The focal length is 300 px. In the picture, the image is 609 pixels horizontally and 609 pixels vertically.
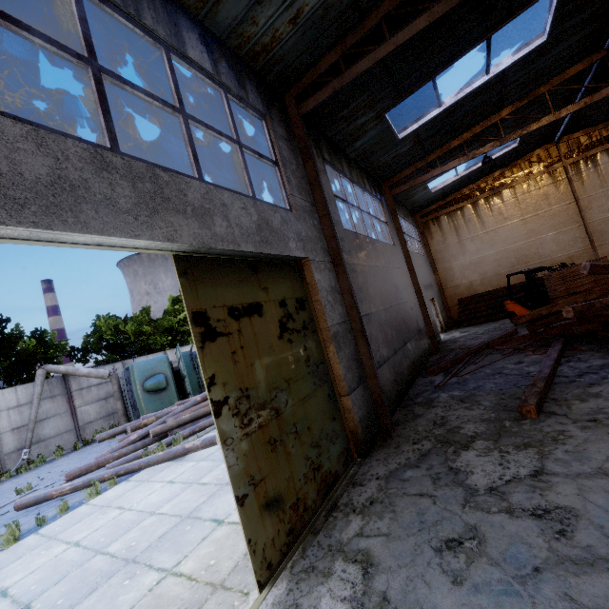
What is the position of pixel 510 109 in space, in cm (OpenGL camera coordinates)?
(768, 725, -1135)

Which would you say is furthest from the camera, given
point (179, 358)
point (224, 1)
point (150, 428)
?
point (179, 358)

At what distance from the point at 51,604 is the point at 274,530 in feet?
11.5

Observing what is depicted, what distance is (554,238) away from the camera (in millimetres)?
17344

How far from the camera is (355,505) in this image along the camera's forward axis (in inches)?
171

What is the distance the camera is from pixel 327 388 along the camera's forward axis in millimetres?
5562

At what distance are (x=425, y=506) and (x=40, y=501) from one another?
406 inches

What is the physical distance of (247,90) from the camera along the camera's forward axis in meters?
5.67

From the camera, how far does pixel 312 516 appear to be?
4.29 m

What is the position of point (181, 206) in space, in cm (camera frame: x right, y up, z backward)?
(-143, 113, -354)

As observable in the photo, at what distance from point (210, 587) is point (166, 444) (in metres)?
7.56

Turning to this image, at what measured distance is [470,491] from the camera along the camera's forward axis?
3963mm

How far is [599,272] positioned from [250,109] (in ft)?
24.6

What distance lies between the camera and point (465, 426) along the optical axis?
18.9ft

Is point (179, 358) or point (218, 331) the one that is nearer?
point (218, 331)

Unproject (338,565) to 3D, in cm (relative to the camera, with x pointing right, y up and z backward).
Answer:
(38, -290, -338)

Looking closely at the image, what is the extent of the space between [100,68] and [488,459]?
6.98m

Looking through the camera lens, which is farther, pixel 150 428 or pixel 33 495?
pixel 150 428

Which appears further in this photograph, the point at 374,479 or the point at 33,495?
the point at 33,495

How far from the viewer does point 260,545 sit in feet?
11.3

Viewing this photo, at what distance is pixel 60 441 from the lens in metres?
15.2

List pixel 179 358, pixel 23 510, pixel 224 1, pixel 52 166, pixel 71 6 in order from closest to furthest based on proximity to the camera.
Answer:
pixel 52 166
pixel 71 6
pixel 224 1
pixel 23 510
pixel 179 358

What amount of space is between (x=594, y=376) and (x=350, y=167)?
8.50 meters
